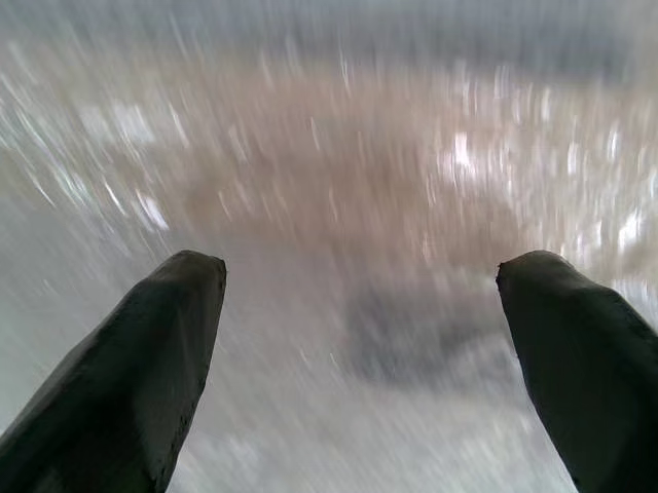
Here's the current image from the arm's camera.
- Let me know the depth of the spot at [268, 135].
- 10.6 cm, roughly.
- Find the distance between the spot at [208, 361] and the camera.
- It's roughly 9.3 cm from the lens.
- From the viewpoint of this shot, is the spot at [549, 50] under 4 cm away?
- No
- Judge whether the spot at [357, 249] lies more than 8 cm away from the camera.
- Yes
- Find the distance between the spot at [549, 50] and the spot at [258, 229].
- About 8.3 cm, straight-line.
